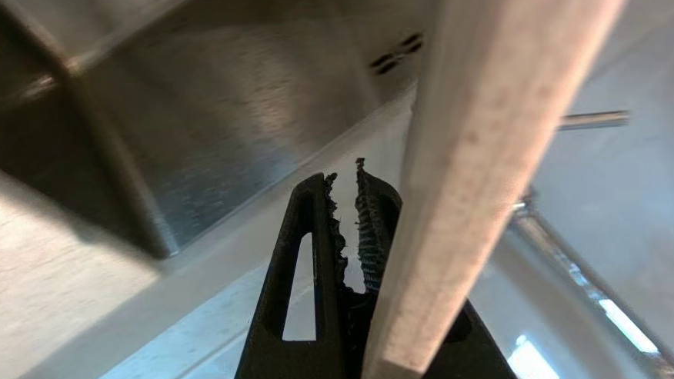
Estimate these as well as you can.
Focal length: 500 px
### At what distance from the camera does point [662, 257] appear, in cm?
It's about 50.5cm away.

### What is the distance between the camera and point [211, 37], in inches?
Maybe 17.0in.

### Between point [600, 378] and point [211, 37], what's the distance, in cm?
Around 47.5cm, point to point.

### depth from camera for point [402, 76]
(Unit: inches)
Maybe 16.7in.

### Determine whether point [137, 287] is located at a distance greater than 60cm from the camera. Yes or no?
no

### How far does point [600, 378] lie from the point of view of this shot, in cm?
Point [600, 378] sits about 47.0cm away.

